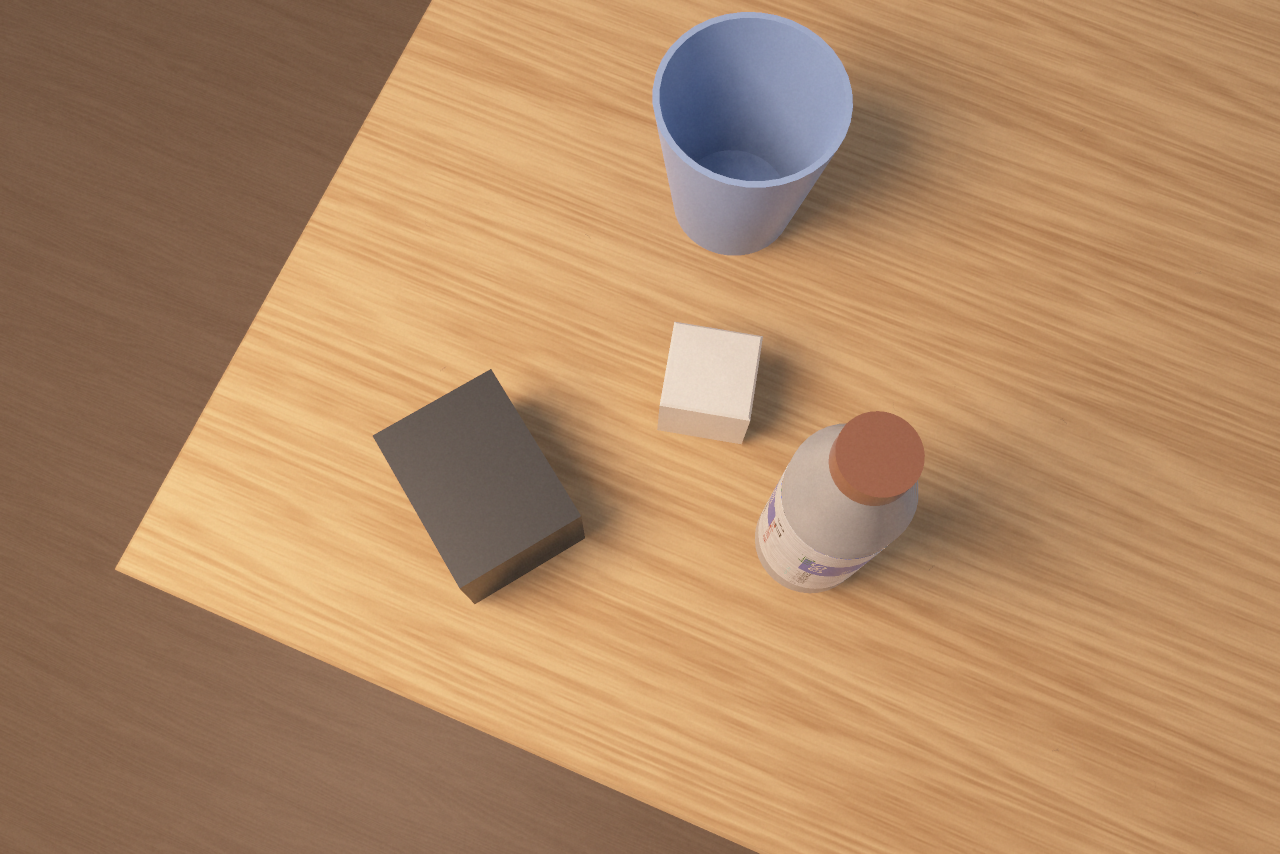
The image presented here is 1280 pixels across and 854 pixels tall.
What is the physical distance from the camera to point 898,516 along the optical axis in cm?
40.3

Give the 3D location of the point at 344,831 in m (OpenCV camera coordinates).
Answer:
(-0.295, 0.404, 1.121)

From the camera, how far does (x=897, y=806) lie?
49.0 cm

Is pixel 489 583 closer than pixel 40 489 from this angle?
Yes

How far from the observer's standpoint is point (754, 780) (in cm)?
49.2

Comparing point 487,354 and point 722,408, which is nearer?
point 722,408

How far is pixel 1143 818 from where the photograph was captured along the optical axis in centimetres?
49.0

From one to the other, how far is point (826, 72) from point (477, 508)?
245 mm

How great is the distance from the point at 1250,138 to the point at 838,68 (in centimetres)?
25.3

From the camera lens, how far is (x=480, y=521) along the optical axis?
47.3cm

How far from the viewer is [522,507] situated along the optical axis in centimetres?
47.5

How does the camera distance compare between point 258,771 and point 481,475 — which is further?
point 258,771

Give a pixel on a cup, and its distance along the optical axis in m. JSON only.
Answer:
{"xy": [747, 125], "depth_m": 0.558}

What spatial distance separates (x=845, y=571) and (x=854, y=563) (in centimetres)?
2.0

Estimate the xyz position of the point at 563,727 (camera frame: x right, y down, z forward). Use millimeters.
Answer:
(-34, 133, 497)

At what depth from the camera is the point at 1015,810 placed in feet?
1.608

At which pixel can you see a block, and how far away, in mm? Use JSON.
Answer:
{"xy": [481, 486], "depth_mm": 477}

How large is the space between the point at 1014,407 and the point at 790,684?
173 millimetres

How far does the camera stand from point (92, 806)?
1.124 metres
